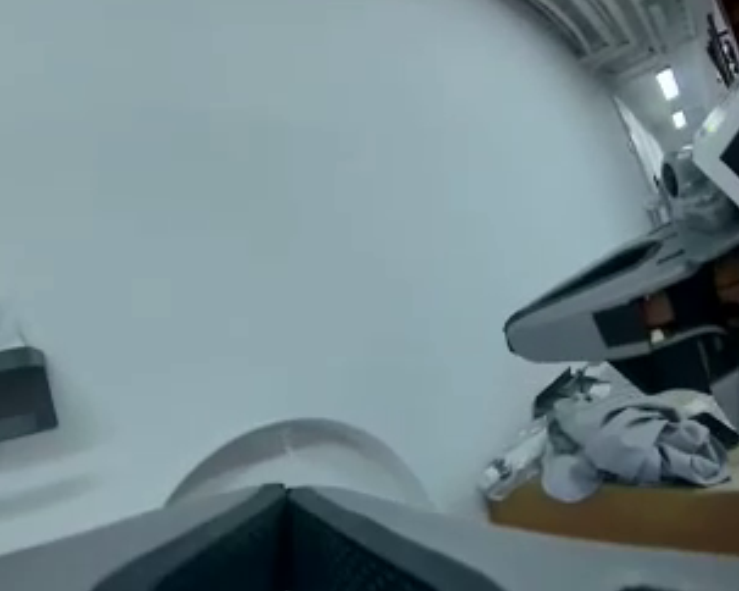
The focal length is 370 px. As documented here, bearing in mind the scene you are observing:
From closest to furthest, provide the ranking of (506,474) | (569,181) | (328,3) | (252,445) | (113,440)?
1. (252,445)
2. (113,440)
3. (506,474)
4. (328,3)
5. (569,181)

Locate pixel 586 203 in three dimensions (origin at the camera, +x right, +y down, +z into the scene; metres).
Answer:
(0.991, -0.411, 1.614)

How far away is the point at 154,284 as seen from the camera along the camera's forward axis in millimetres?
452

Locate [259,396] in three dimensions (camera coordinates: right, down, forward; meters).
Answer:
(-0.159, 0.151, 0.515)

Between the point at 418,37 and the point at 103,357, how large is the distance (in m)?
1.247

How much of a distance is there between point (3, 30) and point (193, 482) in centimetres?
76.4

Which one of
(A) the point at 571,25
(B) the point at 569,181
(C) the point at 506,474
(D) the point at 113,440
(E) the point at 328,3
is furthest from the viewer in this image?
(A) the point at 571,25

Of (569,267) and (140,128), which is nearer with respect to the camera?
(140,128)

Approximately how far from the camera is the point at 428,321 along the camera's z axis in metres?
0.775

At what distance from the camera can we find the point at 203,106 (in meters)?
0.560

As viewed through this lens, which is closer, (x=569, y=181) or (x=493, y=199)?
(x=493, y=199)

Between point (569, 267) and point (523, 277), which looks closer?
point (523, 277)

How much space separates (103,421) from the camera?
14.61 inches

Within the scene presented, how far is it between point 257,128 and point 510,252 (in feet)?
2.502

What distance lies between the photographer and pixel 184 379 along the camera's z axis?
0.451 metres

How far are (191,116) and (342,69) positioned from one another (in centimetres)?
42.1

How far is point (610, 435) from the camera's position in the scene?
0.580 meters

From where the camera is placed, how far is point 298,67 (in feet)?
2.367

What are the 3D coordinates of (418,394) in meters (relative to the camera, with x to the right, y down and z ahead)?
(0.098, 0.191, 0.714)

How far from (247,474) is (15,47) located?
0.737 metres

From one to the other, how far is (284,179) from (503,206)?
72.0cm

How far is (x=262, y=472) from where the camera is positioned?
322mm

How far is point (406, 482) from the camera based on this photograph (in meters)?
0.394
